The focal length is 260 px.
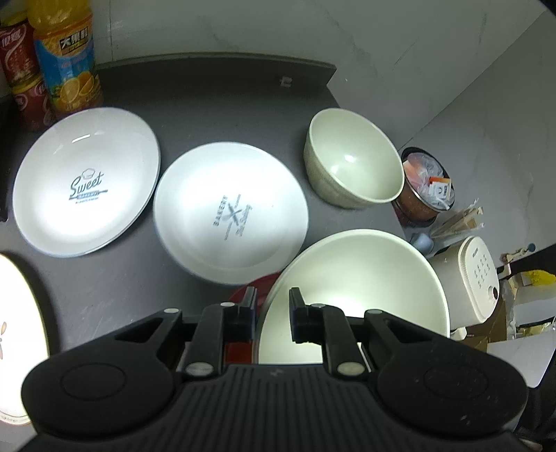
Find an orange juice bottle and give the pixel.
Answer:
(66, 59)

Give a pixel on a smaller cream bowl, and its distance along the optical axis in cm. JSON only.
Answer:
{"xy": [350, 159], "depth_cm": 38.2}

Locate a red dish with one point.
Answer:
[239, 294]

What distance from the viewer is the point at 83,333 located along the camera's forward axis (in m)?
0.199

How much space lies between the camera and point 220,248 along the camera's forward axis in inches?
11.02

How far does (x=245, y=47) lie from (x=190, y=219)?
1.008ft

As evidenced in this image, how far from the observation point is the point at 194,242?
0.889 feet

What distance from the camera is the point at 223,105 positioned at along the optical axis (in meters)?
0.364

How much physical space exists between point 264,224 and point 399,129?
2.410ft

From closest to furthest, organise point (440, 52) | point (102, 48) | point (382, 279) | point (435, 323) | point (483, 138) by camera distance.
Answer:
point (435, 323), point (382, 279), point (102, 48), point (440, 52), point (483, 138)

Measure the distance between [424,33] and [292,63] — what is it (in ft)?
1.070

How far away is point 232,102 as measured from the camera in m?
0.373

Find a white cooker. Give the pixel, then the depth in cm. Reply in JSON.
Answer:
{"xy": [468, 278], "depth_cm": 42.8}

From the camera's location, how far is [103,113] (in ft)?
0.840

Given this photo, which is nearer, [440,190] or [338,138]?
[338,138]

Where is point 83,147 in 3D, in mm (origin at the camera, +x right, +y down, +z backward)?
(-250, -106, -253)

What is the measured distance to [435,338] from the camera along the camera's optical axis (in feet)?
0.218

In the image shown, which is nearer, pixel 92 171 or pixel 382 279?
pixel 382 279

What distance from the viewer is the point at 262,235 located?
0.301m

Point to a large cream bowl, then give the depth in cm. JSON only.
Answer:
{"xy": [355, 285], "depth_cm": 20.3}

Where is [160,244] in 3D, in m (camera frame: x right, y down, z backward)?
(-0.127, 0.017, -0.263)

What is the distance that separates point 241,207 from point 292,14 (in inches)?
12.82
